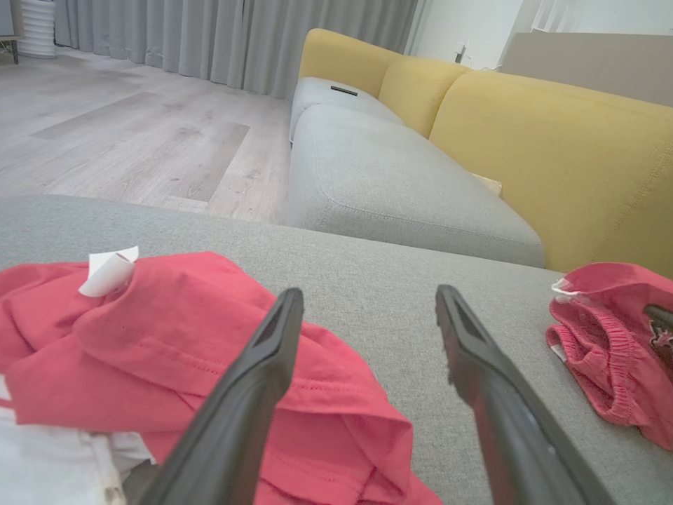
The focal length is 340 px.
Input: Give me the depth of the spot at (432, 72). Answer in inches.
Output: The depth is 66.9 inches.
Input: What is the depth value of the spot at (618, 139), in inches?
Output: The depth is 26.4 inches.
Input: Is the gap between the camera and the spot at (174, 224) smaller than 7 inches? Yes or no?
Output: no
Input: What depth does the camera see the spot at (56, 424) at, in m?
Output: Somewhere near 0.137 metres.
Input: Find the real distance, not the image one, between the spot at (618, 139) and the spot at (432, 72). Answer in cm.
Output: Straight line: 122.6 centimetres.
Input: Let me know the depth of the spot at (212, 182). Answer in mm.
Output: Roughly 1404 millimetres from the viewpoint.
